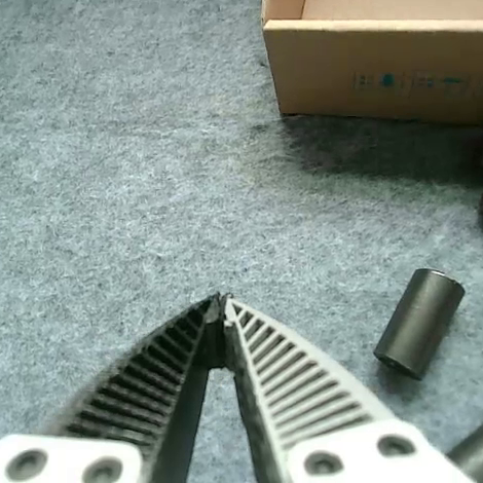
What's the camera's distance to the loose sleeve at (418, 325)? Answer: ~15.1 centimeters.
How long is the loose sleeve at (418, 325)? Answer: ~3.4 centimeters.
